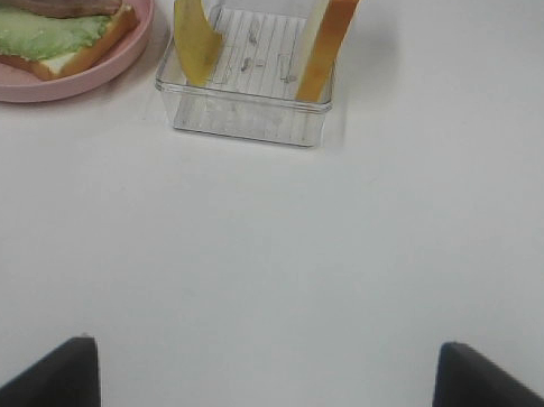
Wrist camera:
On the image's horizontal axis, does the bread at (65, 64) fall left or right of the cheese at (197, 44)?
left
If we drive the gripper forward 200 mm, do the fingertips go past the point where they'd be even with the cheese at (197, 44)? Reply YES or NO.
NO
